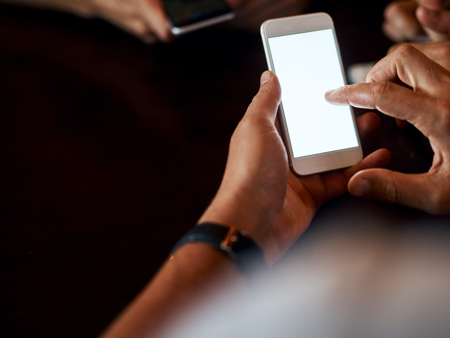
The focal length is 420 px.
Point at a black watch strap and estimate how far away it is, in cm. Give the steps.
Position in the image: (227, 244)
Edges: (189, 231), (264, 260)
Size in pixels = sqrt((264 - 189)^2 + (260 - 231)^2) = 80 px
Physical size ≈ 5.3 cm
Distance = focal length * physical size / size in pixels = 420 * 5.3 / 80 = 27.8 cm
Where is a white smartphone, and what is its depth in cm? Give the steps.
Position in the image: (307, 91)
Edges: (294, 16), (328, 170)
Size in pixels = sqrt((328 - 294)^2 + (170 - 16)^2) = 158 px
Physical size ≈ 13.5 cm
Distance = focal length * physical size / size in pixels = 420 * 13.5 / 158 = 35.9 cm
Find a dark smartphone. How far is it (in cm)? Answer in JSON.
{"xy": [191, 3], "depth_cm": 49.2}
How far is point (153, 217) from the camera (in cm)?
33.2
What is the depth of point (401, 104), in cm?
30.9
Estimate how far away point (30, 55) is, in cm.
49.3
